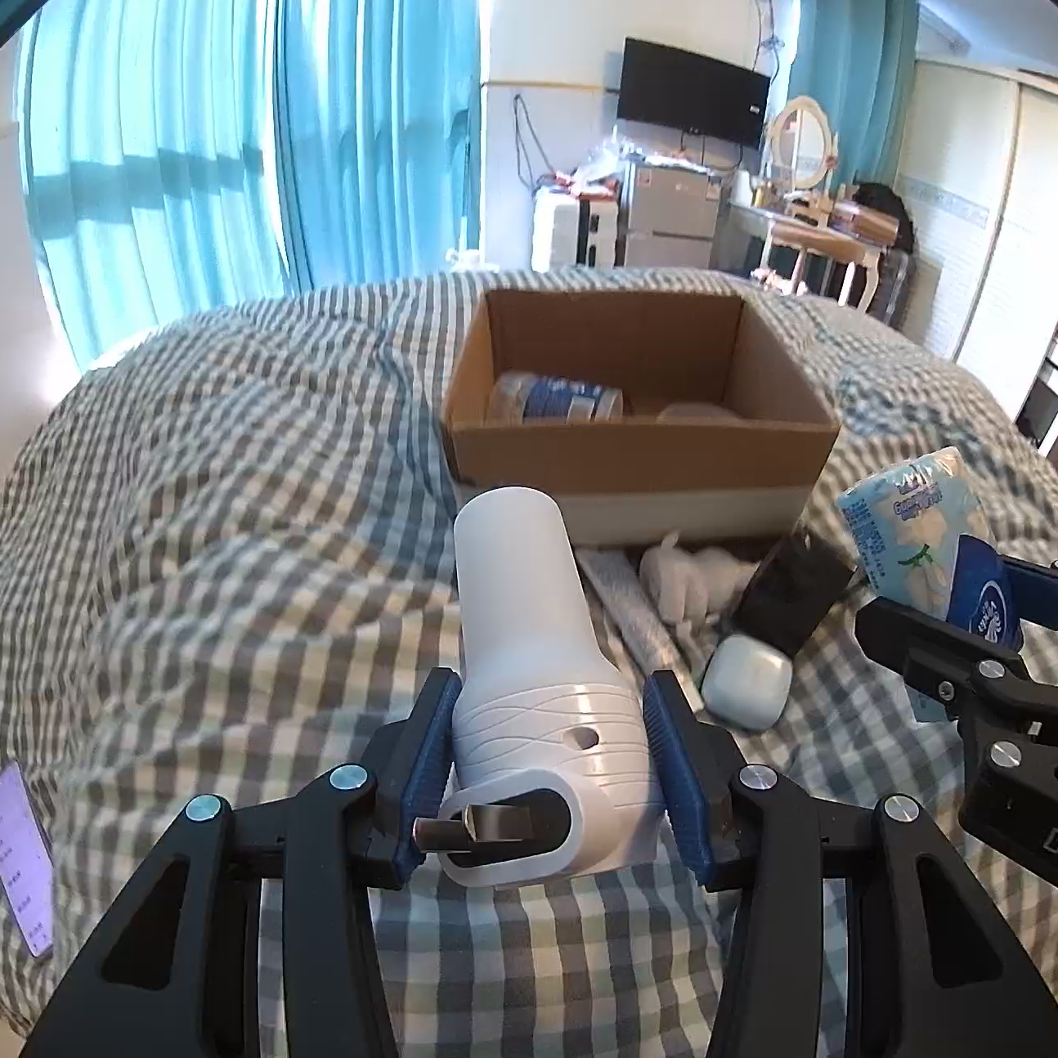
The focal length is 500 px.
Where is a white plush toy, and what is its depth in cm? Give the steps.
Location: (689, 580)
Opposite edges: (661, 543), (728, 610)
Size in the image = √((728 − 661)² + (610 − 543)²) = 95 px
Real size ≈ 5.6 cm
Distance = focal length × real size ÷ size in the image = 500 × 5.6 ÷ 95 = 29.5 cm
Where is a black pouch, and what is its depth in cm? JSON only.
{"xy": [795, 589], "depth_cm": 26.4}
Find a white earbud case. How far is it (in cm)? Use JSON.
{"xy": [746, 679], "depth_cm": 25.2}
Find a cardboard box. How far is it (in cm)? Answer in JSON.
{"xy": [636, 478], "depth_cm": 26.3}
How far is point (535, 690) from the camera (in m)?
0.095
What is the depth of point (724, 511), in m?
0.284
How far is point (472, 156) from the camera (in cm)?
168.7
